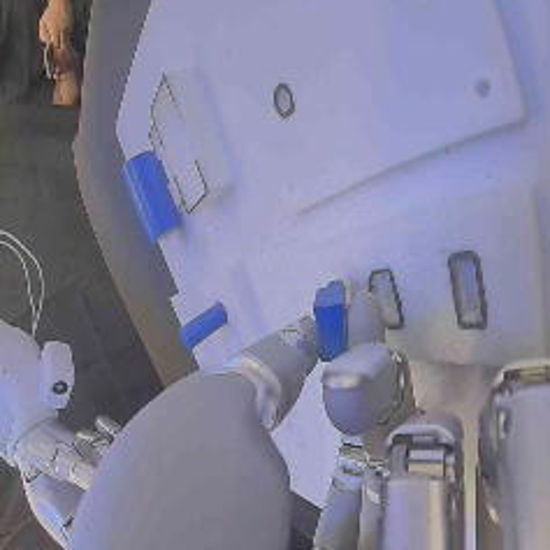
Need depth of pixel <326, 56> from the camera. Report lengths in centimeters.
12 centimeters, roughly.
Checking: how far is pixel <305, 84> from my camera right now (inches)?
Looks like 5 inches.
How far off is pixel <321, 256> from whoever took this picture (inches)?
Roughly 6 inches.
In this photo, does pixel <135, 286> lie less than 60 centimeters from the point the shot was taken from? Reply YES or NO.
YES
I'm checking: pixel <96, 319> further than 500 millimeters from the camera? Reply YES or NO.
YES
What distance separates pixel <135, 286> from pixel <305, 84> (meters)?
Close to 0.46 meters.
